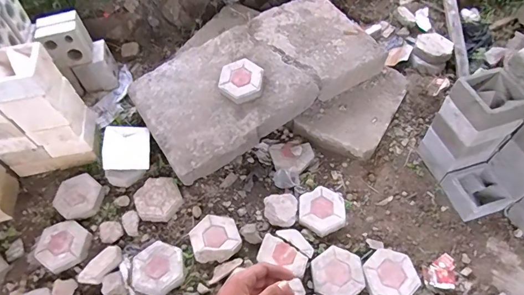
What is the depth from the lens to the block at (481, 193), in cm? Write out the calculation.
Edges: (461, 170), (491, 213)
Actual size across the line of sight ≈ 23.5 cm
Size in pixels = √((491 - 461)² + (213 - 170)²) = 52 px
Focal length ≈ 370 px
Depth = focal length · actual size / size in pixels = 370 · 23.5 / 52 = 167.2 cm
